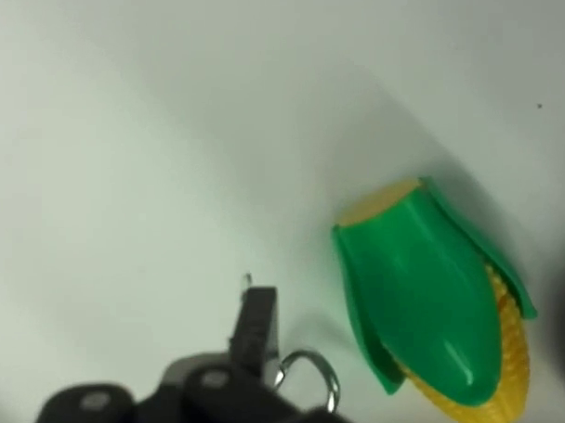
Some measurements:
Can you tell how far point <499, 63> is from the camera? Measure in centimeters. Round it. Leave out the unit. 20
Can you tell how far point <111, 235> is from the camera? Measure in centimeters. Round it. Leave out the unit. 21
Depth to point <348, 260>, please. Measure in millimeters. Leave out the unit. 180
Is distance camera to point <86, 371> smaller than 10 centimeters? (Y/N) N.
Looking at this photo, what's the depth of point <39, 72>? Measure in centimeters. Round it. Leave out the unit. 20
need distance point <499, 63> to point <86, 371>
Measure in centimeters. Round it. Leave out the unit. 16
